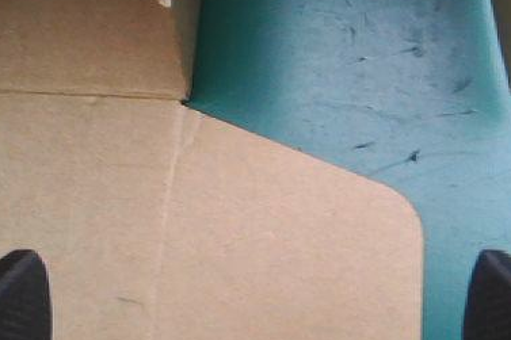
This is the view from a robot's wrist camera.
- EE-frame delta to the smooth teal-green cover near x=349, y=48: 3.9 cm right, 0.7 cm up, 15.5 cm forward.
